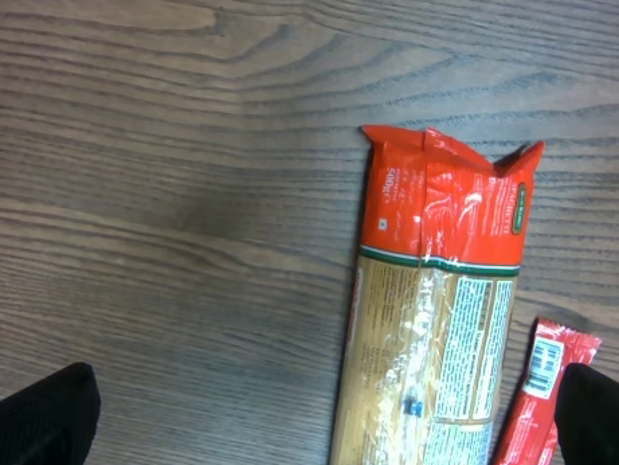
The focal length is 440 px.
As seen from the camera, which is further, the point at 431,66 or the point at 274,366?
the point at 274,366

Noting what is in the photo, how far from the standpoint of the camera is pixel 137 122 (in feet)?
0.804

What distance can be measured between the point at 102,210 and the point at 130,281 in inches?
1.73

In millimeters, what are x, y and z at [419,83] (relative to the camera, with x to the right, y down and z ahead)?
(60, -80, 234)

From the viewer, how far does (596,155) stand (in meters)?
0.233

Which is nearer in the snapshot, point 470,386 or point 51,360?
point 470,386

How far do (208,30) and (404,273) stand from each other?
16.6cm

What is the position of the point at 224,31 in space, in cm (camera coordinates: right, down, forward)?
(-4.6, -10.9, 23.7)

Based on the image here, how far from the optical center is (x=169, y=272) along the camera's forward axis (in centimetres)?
25.4

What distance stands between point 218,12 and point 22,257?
0.591 ft

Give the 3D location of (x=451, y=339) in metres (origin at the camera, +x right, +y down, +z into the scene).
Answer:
(0.070, 0.053, 0.213)

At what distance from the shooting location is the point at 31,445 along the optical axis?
78 mm

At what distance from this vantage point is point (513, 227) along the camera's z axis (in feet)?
0.683

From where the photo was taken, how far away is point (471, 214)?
0.204 metres

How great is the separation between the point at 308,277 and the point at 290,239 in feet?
0.078

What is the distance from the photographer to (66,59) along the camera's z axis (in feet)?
0.798

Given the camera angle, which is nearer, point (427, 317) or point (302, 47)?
point (427, 317)

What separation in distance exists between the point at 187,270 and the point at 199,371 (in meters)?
0.061

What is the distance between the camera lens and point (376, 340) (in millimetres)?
222

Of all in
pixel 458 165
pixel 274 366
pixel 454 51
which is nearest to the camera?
pixel 458 165

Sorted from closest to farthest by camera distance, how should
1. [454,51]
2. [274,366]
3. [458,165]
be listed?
[458,165] < [454,51] < [274,366]

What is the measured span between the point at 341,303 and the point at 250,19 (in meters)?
0.164

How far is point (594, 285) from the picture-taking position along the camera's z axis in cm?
24.2
